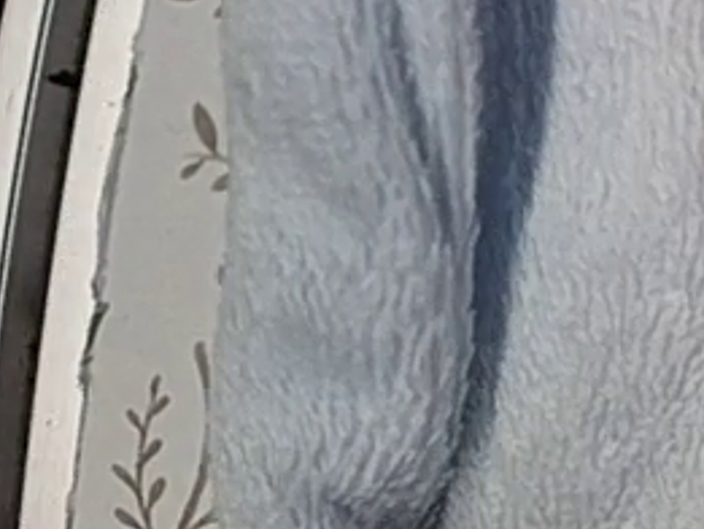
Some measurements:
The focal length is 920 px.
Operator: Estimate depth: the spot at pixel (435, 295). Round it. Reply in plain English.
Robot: Depth: 9 cm.
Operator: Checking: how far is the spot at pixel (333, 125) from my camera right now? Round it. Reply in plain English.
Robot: Depth: 9 cm.
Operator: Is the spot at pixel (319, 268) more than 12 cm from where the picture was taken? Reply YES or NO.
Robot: NO.
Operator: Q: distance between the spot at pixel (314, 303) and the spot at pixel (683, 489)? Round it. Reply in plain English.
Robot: It's about 5 cm.
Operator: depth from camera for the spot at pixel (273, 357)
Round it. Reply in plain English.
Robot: Maybe 10 cm.
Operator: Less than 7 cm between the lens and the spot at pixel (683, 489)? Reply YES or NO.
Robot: NO.
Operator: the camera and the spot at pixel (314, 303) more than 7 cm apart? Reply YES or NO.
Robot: YES.
